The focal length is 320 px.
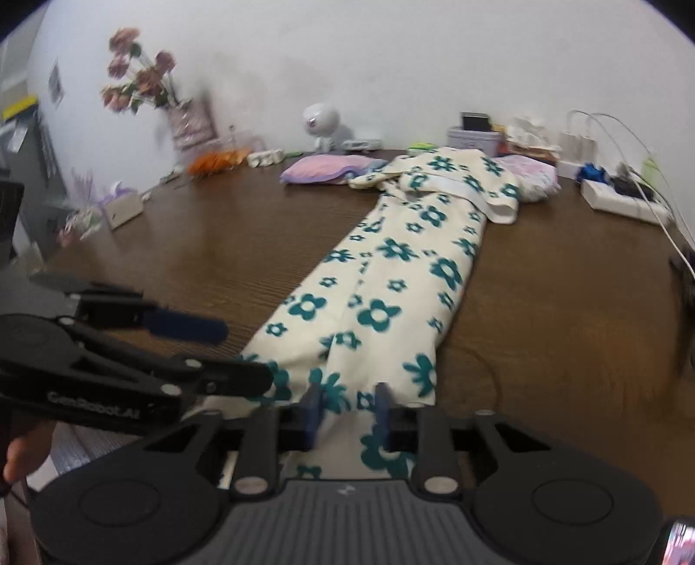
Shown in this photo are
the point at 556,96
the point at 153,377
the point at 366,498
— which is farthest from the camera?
the point at 556,96

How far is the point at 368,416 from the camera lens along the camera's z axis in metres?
0.141

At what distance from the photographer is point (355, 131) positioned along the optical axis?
27.29 inches

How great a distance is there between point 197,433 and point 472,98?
27.77 inches

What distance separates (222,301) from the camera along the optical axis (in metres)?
0.297

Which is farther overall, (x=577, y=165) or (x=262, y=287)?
(x=577, y=165)

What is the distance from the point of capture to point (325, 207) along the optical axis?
43.5cm

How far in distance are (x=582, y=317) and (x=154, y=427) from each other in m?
0.284

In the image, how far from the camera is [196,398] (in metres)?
0.106

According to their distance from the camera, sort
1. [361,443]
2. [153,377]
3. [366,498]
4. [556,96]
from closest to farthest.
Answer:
1. [366,498]
2. [153,377]
3. [361,443]
4. [556,96]

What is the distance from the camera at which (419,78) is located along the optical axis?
538 mm

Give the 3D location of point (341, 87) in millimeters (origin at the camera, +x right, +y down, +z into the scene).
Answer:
(-11, -531, 630)

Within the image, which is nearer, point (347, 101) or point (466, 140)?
point (466, 140)

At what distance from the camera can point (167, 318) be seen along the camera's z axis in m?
0.158

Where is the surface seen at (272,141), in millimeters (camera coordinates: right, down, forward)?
(-211, -491, 821)

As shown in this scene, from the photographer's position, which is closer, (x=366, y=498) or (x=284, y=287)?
(x=366, y=498)

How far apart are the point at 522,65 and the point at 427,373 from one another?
63.6cm

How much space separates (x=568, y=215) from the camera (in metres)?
0.342

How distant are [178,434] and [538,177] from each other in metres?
0.468

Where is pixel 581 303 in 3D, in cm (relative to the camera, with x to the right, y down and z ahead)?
(20.1, -0.8, 22.2)

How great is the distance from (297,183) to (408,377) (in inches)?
19.39

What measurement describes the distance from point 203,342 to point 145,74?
95.4cm

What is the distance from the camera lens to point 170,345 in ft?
0.847
